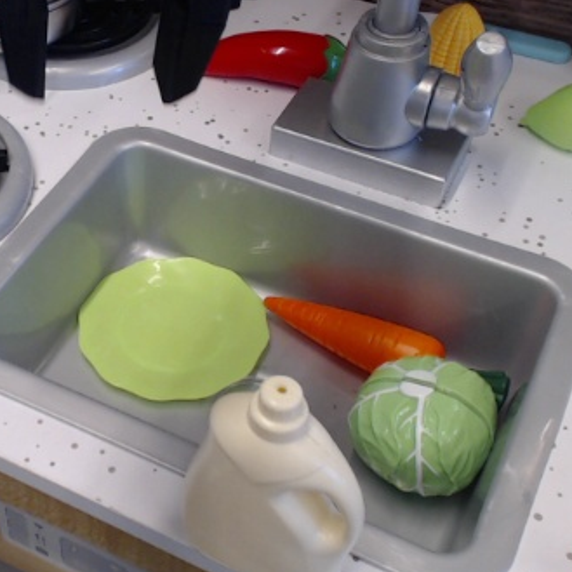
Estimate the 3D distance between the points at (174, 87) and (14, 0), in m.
0.068
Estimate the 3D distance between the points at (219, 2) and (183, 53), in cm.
2.2
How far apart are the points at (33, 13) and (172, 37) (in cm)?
5.7
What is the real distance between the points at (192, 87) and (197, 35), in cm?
2.3
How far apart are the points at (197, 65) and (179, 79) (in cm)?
0.8
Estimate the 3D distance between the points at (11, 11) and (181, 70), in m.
0.064
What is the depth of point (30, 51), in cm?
35.3
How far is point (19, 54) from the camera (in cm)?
35.3
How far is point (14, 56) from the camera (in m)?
0.353
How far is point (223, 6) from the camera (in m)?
0.351
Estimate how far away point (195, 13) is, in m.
0.351
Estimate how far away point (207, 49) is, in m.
0.363
